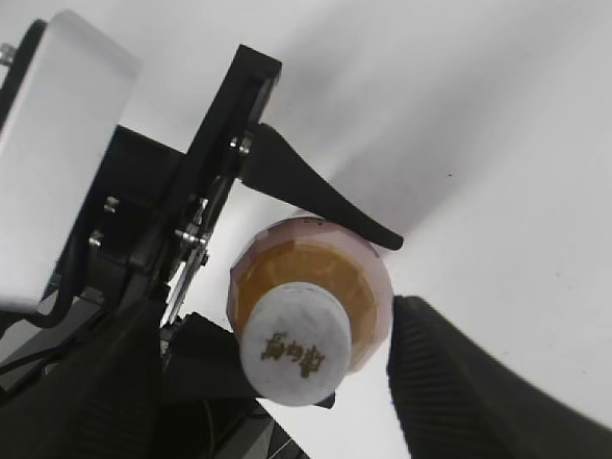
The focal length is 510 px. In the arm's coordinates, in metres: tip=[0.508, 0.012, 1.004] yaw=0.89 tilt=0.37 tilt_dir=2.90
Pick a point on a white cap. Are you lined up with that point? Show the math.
White cap: pixel (296, 335)
Going straight down, the gripper lands at: (283, 322)
Error right in the picture ≈ 0.003 m
Error up in the picture ≈ -0.004 m
Picture right, in the arm's axes = (cos(yaw), sin(yaw)) = (cos(0.89), sin(0.89)) = (0.629, 0.777)
Picture up, in the arm's axes = (-sin(yaw), cos(yaw)) = (-0.777, 0.629)
Move = error right * picture right + error up * picture up = 0.003 * (0.629, 0.777) + (-0.004) * (-0.777, 0.629) = (0.005, 0.000) m
Goal = tip + move = (0.508, 0.012) + (0.005, 0.000) = (0.513, 0.012) m
Distance to move = sqrt(0.005^2 + 0.000^2) = 0.005 m
Lined up (within 0.02 m)? 0.005 < 0.02, so yes
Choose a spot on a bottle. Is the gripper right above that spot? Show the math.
Bottle: pixel (310, 291)
Going straight down, the gripper lands at: (283, 322)
Error right in the picture ≈ 0.006 m
Error up in the picture ≈ 0.006 m
Picture right, in the arm's axes = (cos(yaw), sin(yaw)) = (cos(0.89), sin(0.89)) = (0.629, 0.777)
Picture up, in the arm's axes = (-sin(yaw), cos(yaw)) = (-0.777, 0.629)
Move = error right * picture right + error up * picture up = 0.006 * (0.629, 0.777) + 0.006 * (-0.777, 0.629) = (-0.001, 0.008) m
Goal = tip + move = (0.508, 0.012) + (-0.001, 0.008) = (0.507, 0.020) m
Distance to move = sqrt((-0.001)^2 + 0.008^2) = 0.008 m
Lined up (within 0.02 m)? 0.008 < 0.02, so yes
